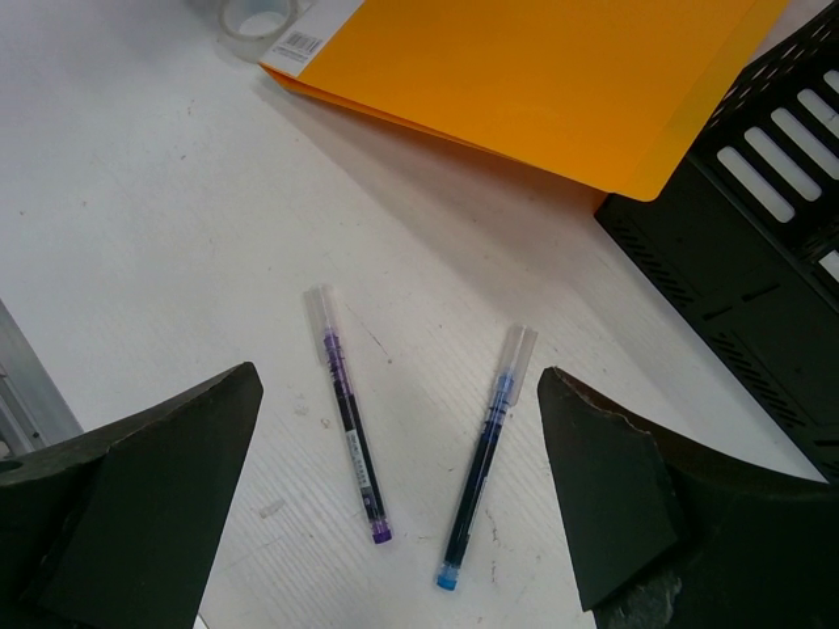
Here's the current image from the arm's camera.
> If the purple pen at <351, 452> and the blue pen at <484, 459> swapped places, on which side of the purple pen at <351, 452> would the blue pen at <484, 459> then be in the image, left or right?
left
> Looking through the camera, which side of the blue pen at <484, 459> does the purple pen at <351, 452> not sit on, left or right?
right
